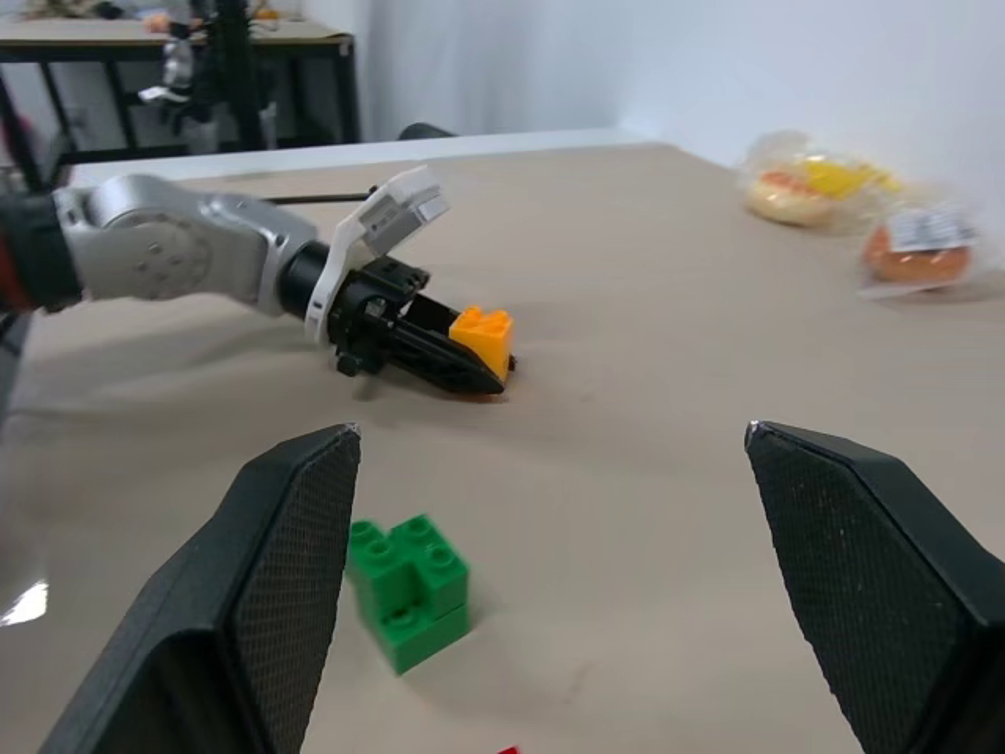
* **more remote of the held yellow-orange cube located at x=479, y=335 and the green cube located at x=412, y=588:** the held yellow-orange cube
* **the held yellow-orange cube located at x=479, y=335 width (real):** 36 millimeters
